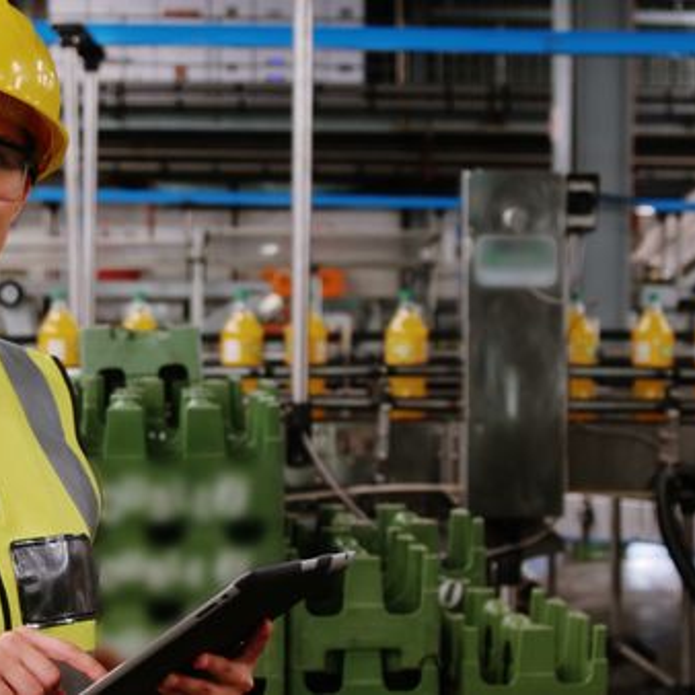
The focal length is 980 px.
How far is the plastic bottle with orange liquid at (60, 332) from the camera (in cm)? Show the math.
Edges: (62, 296), (62, 363)
Real span ≈ 27.6 cm
Span in pixels = 363 - 296 = 67 px
Depth = focal length * real span / span in pixels = 980 * 27.6 / 67 = 403.7 cm
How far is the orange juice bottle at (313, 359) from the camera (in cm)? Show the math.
Edges: (311, 308), (311, 394)
Real span ≈ 39.2 cm
Span in pixels = 394 - 308 = 86 px
Depth = focal length * real span / span in pixels = 980 * 39.2 / 86 = 446.7 cm
